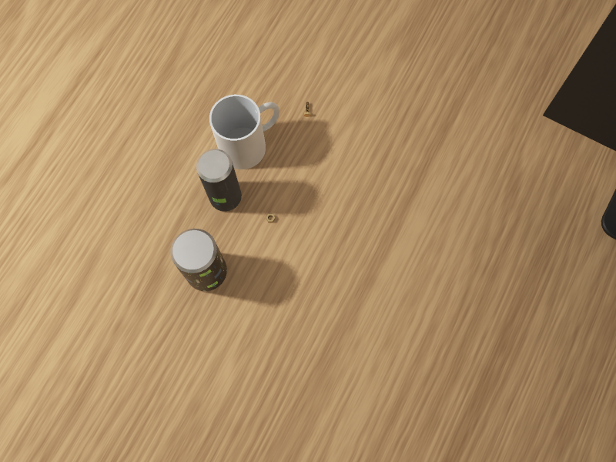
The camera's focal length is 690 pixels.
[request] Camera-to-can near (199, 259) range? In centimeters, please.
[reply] About 97.1 cm from the camera.
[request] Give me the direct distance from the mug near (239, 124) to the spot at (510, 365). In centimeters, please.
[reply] About 57.7 cm apart.
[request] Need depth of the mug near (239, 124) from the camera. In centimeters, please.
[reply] 115.2 cm from the camera.
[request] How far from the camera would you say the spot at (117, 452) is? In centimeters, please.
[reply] Roughly 101.0 cm from the viewpoint.
